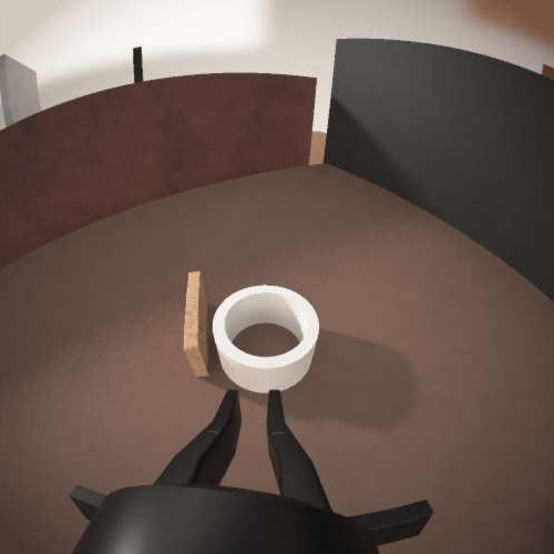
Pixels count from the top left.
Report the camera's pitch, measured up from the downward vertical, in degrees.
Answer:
49
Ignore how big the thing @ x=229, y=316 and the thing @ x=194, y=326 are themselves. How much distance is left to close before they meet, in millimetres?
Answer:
13
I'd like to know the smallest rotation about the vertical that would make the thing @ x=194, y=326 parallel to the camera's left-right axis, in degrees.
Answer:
80
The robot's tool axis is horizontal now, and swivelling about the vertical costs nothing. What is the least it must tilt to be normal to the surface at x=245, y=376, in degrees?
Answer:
0
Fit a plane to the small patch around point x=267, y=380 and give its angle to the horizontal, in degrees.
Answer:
90
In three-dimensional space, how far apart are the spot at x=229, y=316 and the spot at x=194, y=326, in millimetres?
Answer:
39
